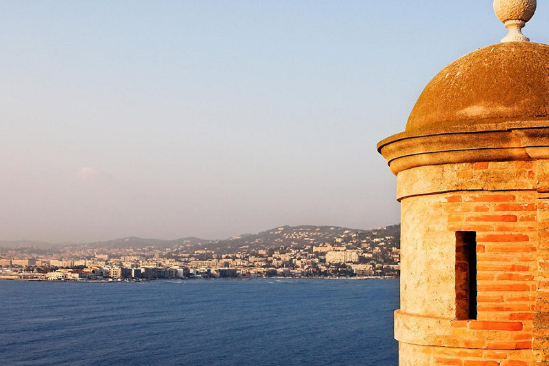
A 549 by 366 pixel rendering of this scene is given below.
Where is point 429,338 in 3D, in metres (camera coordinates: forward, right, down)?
(4.93, 1.20, 1.21)

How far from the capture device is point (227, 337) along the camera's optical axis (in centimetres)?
7164

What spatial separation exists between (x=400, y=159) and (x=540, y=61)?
1.38 meters

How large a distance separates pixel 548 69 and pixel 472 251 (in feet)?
5.45

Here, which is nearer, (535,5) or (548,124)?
(548,124)

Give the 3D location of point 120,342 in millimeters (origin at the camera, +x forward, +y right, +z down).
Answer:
(67502, -15928, 16616)

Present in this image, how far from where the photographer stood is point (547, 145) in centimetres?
446

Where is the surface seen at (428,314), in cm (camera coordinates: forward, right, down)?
(506, 123, 105)

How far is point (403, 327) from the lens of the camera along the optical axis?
5.20 m

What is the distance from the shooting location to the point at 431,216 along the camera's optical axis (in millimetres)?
5071

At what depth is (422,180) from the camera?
511 cm

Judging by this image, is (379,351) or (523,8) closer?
(523,8)

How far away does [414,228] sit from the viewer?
17.2 feet

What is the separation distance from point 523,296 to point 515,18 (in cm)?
250

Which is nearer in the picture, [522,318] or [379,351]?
[522,318]

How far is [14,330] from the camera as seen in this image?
2979 inches

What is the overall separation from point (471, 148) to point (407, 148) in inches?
22.5

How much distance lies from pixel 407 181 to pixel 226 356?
57.0 meters

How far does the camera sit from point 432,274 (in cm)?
505

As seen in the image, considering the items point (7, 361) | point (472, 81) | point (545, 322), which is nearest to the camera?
point (545, 322)

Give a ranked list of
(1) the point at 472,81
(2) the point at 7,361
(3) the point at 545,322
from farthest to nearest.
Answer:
(2) the point at 7,361 → (1) the point at 472,81 → (3) the point at 545,322

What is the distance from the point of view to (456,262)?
494 centimetres

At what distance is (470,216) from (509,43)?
164cm
